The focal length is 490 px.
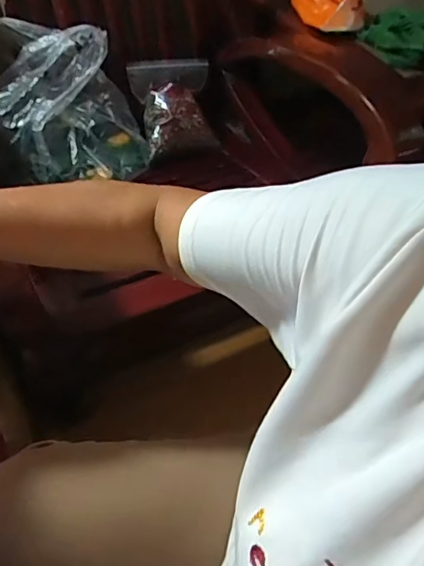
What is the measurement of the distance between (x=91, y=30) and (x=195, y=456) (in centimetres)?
70.9

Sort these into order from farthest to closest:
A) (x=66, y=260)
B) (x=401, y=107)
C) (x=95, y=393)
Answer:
1. (x=95, y=393)
2. (x=401, y=107)
3. (x=66, y=260)

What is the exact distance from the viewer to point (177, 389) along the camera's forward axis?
3.345 feet

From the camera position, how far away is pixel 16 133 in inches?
33.39

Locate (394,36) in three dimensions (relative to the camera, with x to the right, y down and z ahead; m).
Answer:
(0.309, -0.417, 0.826)

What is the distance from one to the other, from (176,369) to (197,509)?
1.876ft

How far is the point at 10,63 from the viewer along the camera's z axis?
855mm

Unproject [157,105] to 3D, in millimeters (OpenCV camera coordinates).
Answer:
(-110, -358, 988)

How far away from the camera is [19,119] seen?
0.844 m

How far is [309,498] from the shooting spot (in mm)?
272

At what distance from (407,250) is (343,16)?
2.449 feet

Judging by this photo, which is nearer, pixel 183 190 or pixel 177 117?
pixel 183 190

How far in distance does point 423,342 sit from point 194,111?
2.880ft

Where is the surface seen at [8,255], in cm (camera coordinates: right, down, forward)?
(-17.0, -2.3, 41.1)

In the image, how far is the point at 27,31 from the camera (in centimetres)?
84.1

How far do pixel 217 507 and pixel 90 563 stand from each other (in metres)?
0.118

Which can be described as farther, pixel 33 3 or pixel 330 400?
pixel 33 3

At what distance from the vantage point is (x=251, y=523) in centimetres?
31.4

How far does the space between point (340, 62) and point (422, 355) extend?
74.1 centimetres

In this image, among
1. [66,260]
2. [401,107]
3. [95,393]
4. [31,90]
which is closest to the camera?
[66,260]

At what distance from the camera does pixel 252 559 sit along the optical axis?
0.997ft

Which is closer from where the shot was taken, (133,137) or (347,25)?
(347,25)

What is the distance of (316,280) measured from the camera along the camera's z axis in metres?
0.280
